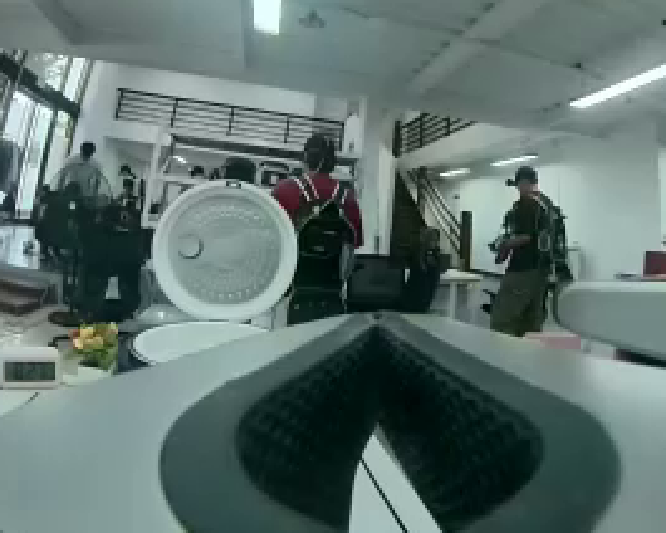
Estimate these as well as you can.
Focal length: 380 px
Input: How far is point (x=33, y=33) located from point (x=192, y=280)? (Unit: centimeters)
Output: 434.7 cm
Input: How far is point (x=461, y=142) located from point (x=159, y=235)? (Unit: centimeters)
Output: 590.5 cm
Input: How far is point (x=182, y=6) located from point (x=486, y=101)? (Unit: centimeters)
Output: 371.8 cm
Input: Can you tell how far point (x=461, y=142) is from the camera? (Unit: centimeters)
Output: 573.9 cm
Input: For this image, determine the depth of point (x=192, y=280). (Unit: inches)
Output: 29.2 in
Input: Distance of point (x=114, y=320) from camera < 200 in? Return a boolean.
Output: true
